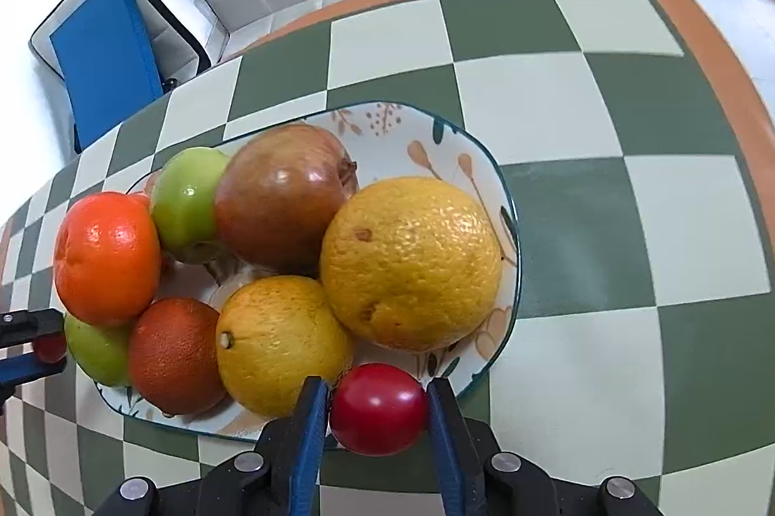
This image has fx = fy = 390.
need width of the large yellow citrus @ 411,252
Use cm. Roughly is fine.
6
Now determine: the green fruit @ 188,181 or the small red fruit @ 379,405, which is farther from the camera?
green fruit
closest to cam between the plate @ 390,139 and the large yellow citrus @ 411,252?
large yellow citrus
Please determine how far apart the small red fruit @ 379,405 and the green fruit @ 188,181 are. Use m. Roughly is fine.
0.13
